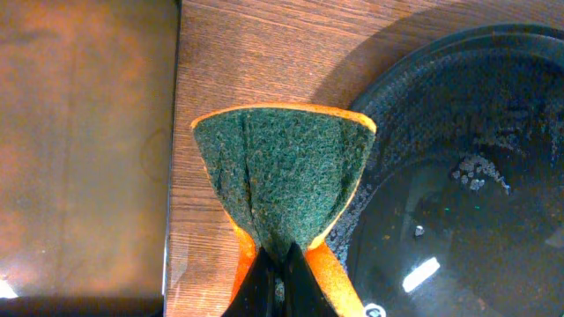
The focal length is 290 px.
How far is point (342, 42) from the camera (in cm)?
23.0
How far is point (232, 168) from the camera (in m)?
0.091
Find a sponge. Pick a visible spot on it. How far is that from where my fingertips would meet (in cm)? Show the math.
Where the fingertips would meet: pixel (280, 260), depth ≈ 9.5 cm
Sponge: pixel (285, 151), depth ≈ 8.8 cm
Forward = object depth − fingertip depth = 8.8 − 9.5 = -0.7 cm
Right of the fingertips ≈ 0.2 cm
Down from the fingertips ≈ -3.6 cm
Total distance = √(forward² + right² + down²) = √((-0.7)² + 0.2² + (-3.6)²) = 3.7 cm
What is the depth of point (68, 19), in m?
0.196
